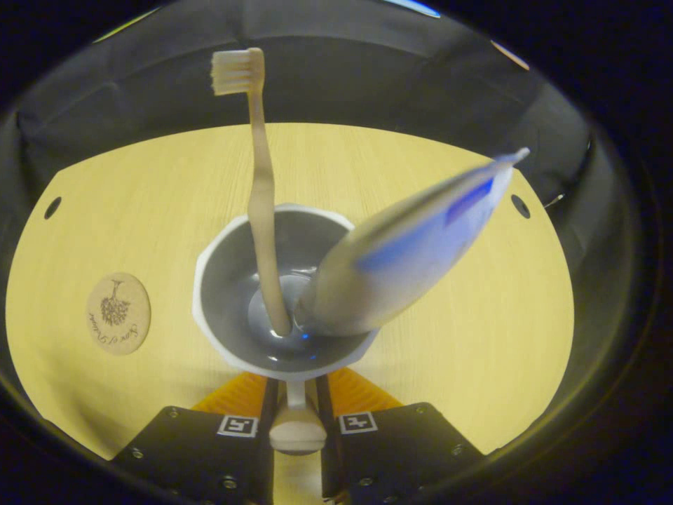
**How far are the surface at (160, 337) and the surface at (165, 257) from each other?
a) 5.5 cm b) 8.4 cm**
b

**Range to the surface at (160, 337)?
a) 2.8 cm b) 1.3 cm c) 6.1 cm d) 13.1 cm**
d

**Find the distance between the surface at (395, 160) and the camera.
a) 48.9 cm b) 27.8 cm**
b

**Distance of the surface at (165, 257) from the lens?
a) 7.6 cm b) 16.3 cm**
b

